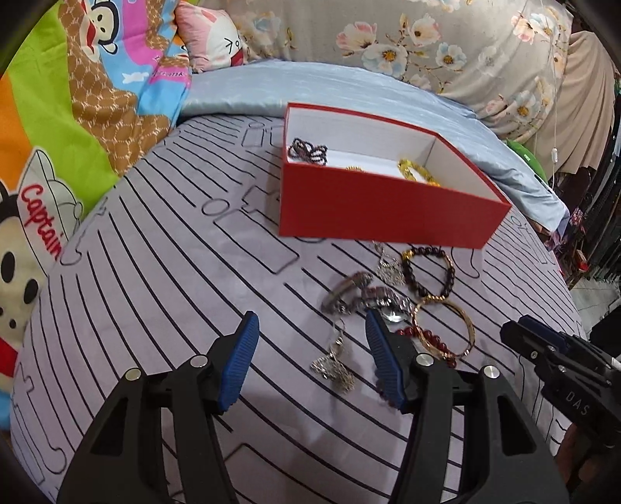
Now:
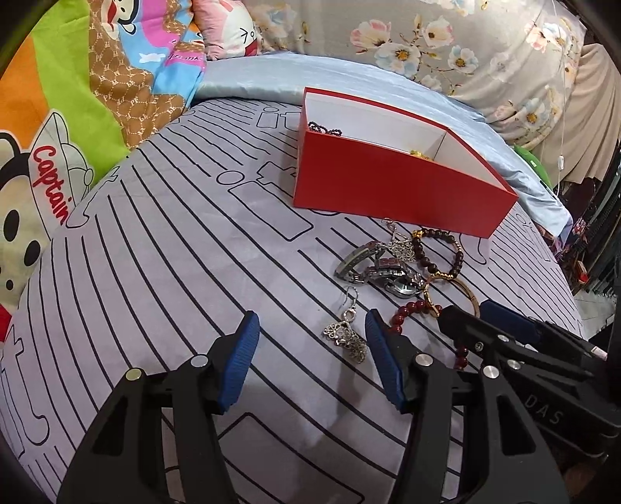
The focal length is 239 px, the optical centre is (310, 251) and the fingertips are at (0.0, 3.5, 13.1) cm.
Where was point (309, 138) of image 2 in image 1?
[290, 169]
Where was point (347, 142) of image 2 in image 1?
[329, 172]
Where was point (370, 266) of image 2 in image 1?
[357, 297]
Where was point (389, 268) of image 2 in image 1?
[376, 299]
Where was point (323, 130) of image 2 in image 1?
[308, 146]
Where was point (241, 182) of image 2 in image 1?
[226, 212]
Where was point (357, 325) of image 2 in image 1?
[345, 355]
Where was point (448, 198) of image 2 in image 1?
[439, 215]
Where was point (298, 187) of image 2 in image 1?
[282, 215]
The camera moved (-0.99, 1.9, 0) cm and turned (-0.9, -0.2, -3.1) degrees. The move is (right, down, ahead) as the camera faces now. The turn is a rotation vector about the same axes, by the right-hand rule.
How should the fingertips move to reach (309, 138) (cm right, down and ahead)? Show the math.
Match in image 1: (290, 169)
Lens distortion: too large to triangulate
Depth by eye: about 14.5 cm
Right of the camera: about -0.1 cm
Down from the camera: about -7.5 cm
Offset = (right, down, depth) - fingertips = (-0.1, -7.5, 14.5) - (0.0, 3.5, 13.1) = (-0.1, -11.0, 1.4) cm
Between the fingers? no
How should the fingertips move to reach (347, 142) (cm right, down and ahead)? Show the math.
Match in image 1: (329, 172)
Lens distortion: too large to triangulate
Depth by eye: about 14.6 cm
Right of the camera: about 2.5 cm
Down from the camera: about -7.3 cm
Offset = (right, down, depth) - fingertips = (2.5, -7.3, 14.6) - (0.0, 3.5, 13.1) = (2.5, -10.8, 1.5) cm
Between the fingers? no
